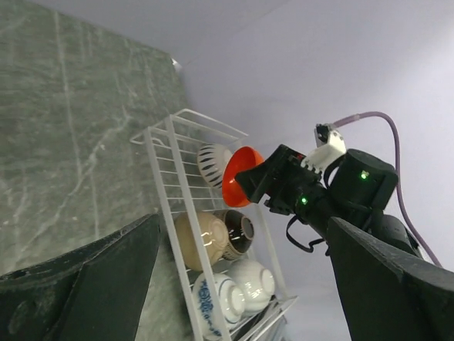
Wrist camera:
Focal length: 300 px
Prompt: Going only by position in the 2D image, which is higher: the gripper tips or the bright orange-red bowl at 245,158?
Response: The bright orange-red bowl at 245,158.

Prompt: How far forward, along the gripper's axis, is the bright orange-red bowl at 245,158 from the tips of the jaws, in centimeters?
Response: 30.9 centimeters.

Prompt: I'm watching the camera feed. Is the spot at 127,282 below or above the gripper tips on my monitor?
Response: Below.

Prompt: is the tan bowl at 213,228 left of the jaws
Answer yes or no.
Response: Yes.

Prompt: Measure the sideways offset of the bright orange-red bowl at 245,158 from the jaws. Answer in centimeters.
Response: Left: 0.6 centimeters.

